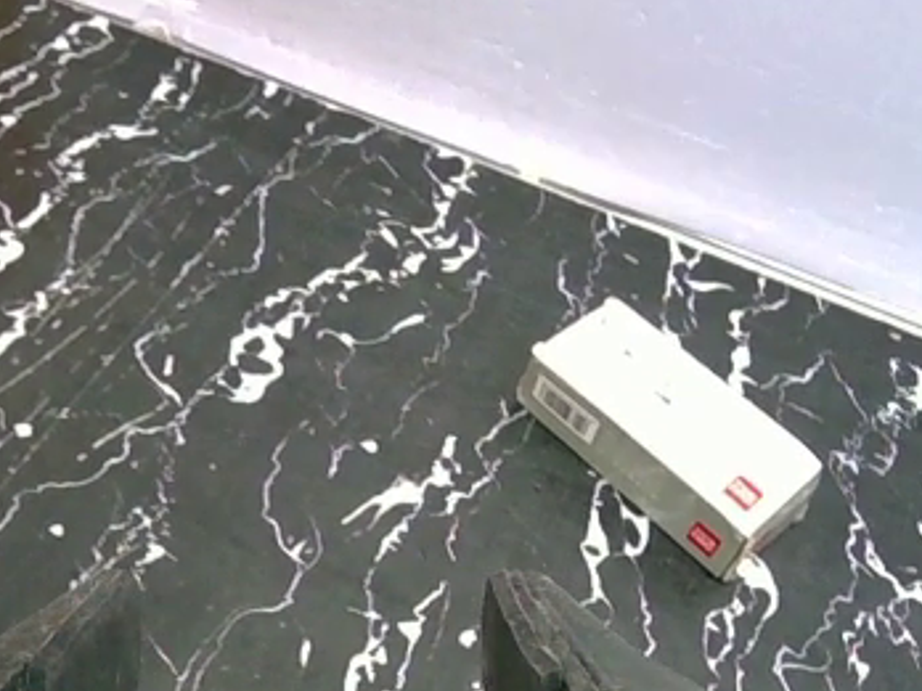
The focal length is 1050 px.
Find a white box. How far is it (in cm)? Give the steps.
Position in the image: (687, 448)
Endpoints: (557, 333), (780, 529)
Apparent size = √((780 - 557)² + (529 - 333)²) = 297 px
Physical size ≈ 11.6 cm
Distance = focal length × physical size / apparent size = 1050 × 11.6 / 297 = 41.0 cm
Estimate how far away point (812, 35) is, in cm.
46.5
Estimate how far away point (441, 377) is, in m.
0.451
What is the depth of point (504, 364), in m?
0.460
